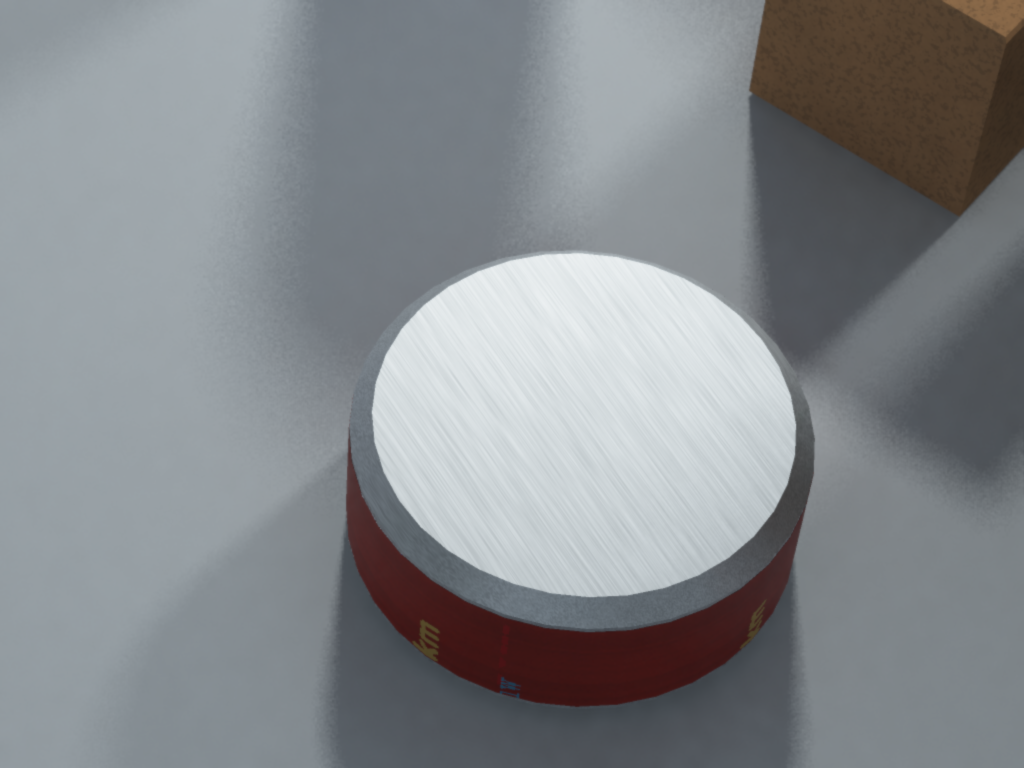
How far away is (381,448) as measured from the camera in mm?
575

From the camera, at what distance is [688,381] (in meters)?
0.59

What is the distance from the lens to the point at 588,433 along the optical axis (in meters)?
0.58

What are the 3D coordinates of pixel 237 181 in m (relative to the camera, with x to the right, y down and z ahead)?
(-0.056, -0.041, 0.656)

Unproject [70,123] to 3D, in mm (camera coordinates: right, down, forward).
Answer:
(-91, -54, 663)

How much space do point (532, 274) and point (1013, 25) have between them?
0.11m

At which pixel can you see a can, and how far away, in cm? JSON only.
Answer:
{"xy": [576, 478], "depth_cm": 57.4}

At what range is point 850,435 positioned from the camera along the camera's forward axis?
627 millimetres

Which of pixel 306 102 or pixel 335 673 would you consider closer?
pixel 335 673

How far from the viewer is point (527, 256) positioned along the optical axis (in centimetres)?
60.6

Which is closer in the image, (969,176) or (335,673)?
(335,673)

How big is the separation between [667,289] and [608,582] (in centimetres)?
6.7

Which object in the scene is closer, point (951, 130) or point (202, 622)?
point (202, 622)

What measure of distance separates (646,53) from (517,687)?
16.6 centimetres

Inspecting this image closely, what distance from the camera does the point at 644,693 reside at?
0.58 metres

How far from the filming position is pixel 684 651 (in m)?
0.57

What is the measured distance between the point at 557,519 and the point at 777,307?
0.320 ft

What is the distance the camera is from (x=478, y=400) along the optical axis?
0.58m
